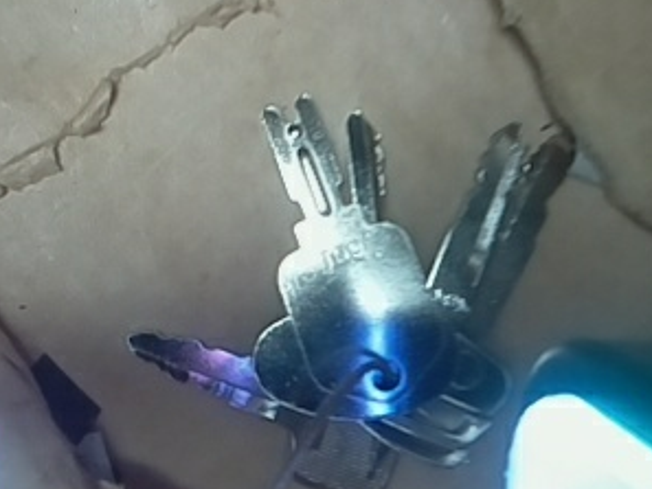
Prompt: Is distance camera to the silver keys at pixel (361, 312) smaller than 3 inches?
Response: No.

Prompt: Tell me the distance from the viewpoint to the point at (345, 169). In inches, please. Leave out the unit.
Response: 5.0

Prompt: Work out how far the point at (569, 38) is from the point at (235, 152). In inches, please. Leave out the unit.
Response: 2.5

